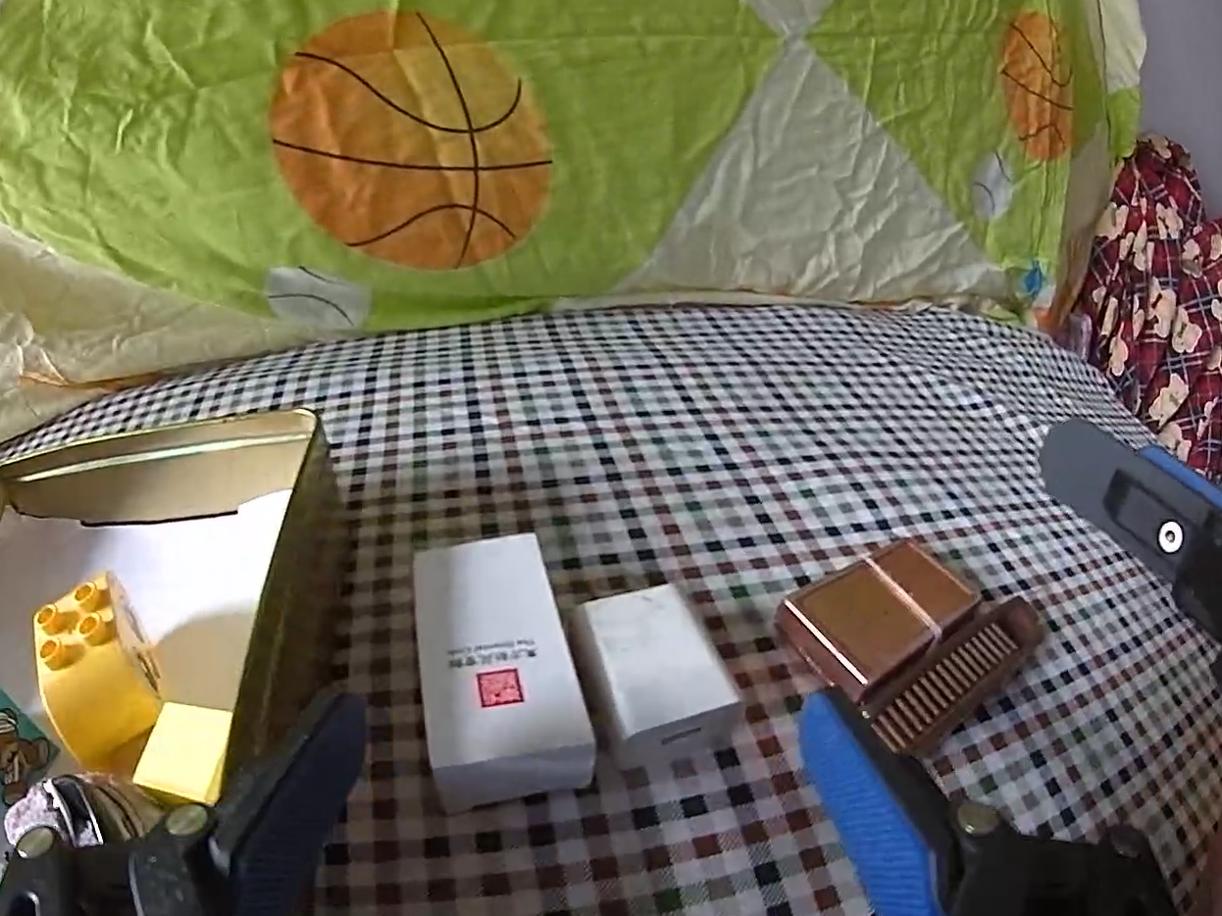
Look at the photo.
<question>For a two-finger grasp, how wide is the tall white box located at (507, 721) (centimetres)?</question>
<answer>roughly 4cm</answer>
<question>The tall white box located at (507, 721) — depth (centimetres)?</question>
<answer>roughly 14cm</answer>
